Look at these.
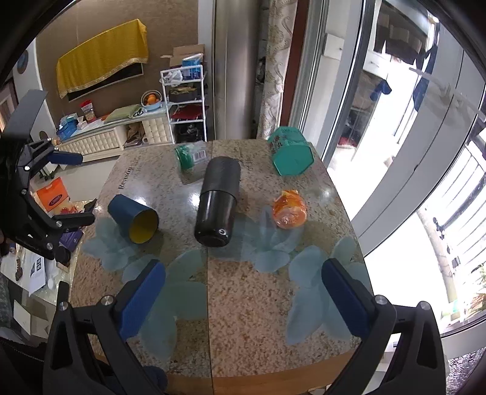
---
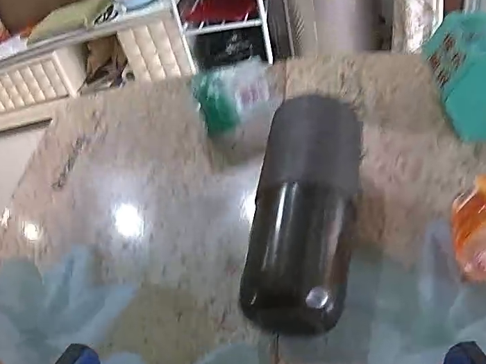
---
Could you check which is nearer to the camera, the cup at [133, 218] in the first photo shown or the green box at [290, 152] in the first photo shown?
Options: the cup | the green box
the cup
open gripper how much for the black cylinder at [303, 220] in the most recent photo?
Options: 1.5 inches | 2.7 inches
2.7 inches
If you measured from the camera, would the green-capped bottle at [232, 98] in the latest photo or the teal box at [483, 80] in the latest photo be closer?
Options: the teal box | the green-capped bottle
the teal box
